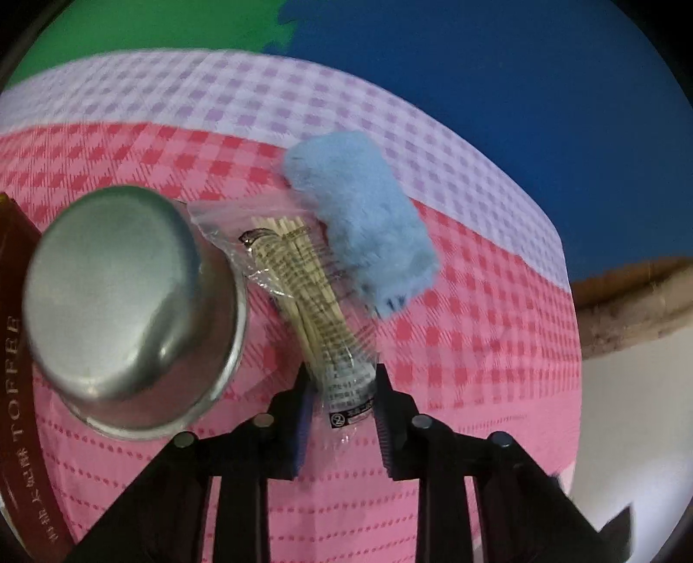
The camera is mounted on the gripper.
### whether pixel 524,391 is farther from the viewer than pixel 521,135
no

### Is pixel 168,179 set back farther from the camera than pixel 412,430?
yes

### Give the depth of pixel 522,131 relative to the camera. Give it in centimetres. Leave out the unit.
24.9

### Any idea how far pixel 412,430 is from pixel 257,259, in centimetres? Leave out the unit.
9.9

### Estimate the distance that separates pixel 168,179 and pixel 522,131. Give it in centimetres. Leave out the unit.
40.2

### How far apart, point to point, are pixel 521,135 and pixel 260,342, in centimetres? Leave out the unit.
39.9

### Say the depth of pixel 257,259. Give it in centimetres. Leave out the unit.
12.2

